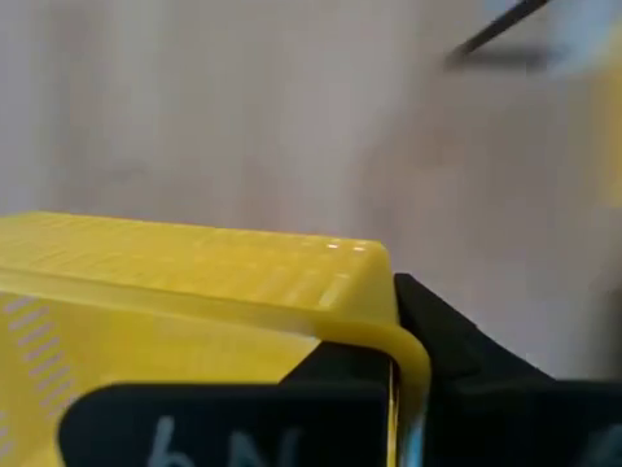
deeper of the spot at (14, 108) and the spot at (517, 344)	the spot at (517, 344)
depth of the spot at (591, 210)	38.1 cm
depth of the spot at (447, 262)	37.1 cm
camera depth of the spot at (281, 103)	34.3 cm
